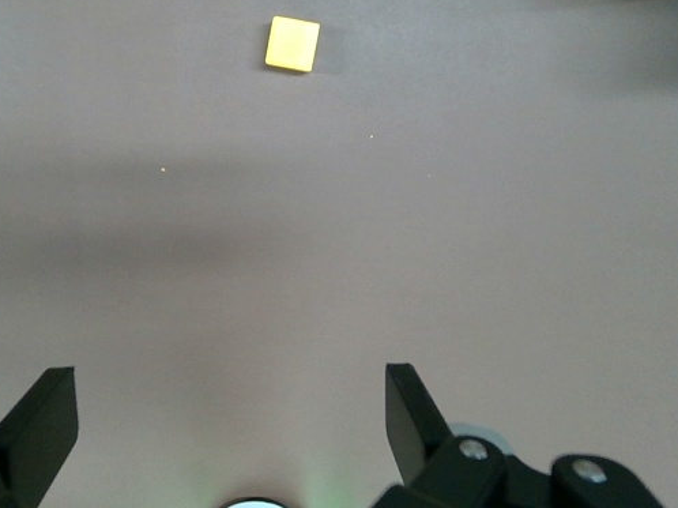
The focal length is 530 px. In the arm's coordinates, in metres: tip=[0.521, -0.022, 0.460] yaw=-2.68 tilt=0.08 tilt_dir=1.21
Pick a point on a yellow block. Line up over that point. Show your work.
Yellow block: at (292, 48)
Spot straight below the gripper: (276, 166)
Error right in the picture ≈ 0.019 m
Error up in the picture ≈ 0.132 m
Picture right, in the arm's axes = (cos(yaw), sin(yaw)) = (cos(-2.68), sin(-2.68)) = (-0.895, -0.445)
Picture up, in the arm's axes = (-sin(yaw), cos(yaw)) = (0.445, -0.895)
Move = error right · picture right + error up · picture up = 0.019 · (-0.895, -0.445) + 0.132 · (0.445, -0.895) = (0.042, -0.127) m
New position = tip + move = (0.521, -0.022) + (0.042, -0.127) = (0.563, -0.149) m
Length of the move = √(0.042² + (-0.127)²) = 0.134 m
Already lined up (within 0.02 m)? 0.134 ≥ 0.02, so no
